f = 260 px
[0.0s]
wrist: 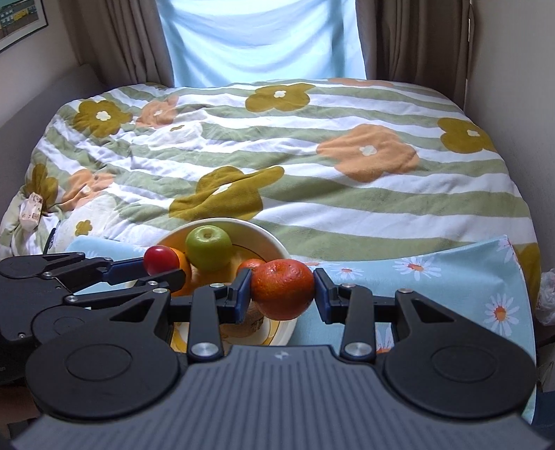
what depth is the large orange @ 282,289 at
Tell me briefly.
11.8 cm.

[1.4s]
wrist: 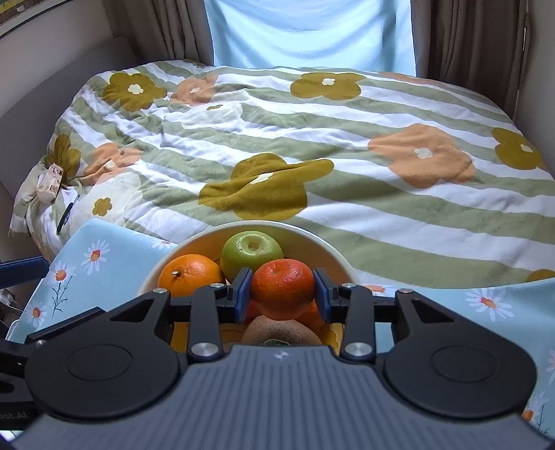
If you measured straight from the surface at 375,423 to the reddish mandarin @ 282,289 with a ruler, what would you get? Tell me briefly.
~8.6 cm

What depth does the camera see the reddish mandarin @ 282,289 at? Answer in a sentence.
The reddish mandarin @ 282,289 sits about 11.9 cm away.

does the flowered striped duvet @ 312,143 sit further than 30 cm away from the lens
Yes.

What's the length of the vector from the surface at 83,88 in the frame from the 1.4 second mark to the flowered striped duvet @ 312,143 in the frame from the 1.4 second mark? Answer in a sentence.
My estimate is 110.2 cm.

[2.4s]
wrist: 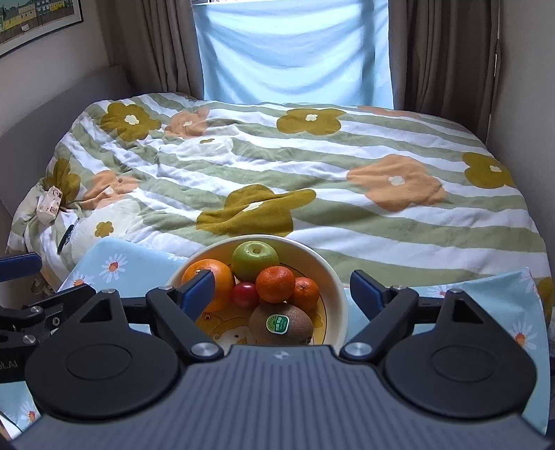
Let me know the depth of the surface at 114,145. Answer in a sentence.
It's about 96.6 cm away.

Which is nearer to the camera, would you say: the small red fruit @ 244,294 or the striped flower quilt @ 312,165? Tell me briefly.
The small red fruit.

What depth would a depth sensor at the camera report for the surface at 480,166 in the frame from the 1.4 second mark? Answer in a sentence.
The depth is 51.5 cm.

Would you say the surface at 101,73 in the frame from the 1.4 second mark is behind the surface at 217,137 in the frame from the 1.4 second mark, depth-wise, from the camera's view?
Yes.

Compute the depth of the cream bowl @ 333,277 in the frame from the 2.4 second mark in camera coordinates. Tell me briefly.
26.2 cm from the camera.

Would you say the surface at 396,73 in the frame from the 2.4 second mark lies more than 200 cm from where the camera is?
No.

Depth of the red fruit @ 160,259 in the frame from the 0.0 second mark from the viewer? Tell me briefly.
Looks like 25.4 cm.

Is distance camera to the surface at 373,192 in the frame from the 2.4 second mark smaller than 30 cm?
No.

